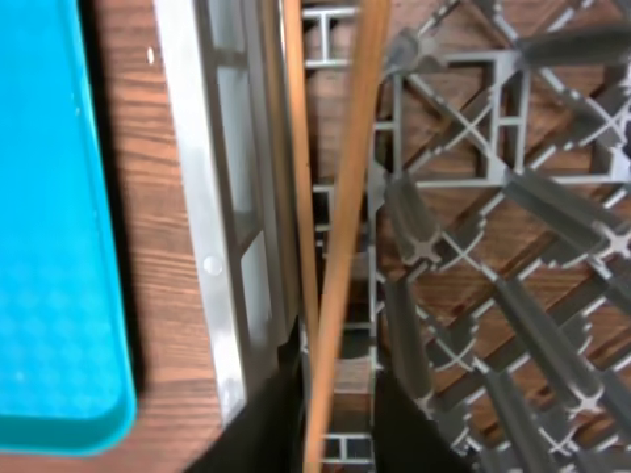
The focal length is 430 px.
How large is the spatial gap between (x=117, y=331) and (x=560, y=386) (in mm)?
217

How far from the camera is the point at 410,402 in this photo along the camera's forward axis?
7.5 cm

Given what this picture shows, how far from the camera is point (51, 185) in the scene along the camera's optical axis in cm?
22.1

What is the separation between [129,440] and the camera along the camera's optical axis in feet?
0.918

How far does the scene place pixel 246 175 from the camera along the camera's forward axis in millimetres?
132

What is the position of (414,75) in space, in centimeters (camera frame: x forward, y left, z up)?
(17.9, -4.2, 6.9)

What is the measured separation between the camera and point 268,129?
0.482 feet

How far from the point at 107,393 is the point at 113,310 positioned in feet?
0.215

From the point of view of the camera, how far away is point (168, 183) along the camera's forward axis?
0.216m

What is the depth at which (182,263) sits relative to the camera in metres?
0.230

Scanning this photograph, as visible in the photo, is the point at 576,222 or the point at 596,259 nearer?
the point at 576,222

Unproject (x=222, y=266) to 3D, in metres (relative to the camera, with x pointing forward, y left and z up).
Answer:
(0.116, 0.025, -0.008)

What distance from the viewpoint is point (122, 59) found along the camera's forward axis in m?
0.197

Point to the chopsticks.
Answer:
[347, 197]

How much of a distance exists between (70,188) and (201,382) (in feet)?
0.430

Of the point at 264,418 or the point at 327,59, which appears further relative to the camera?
the point at 327,59

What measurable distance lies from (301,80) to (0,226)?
0.185 metres

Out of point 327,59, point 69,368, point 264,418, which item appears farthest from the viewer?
point 69,368
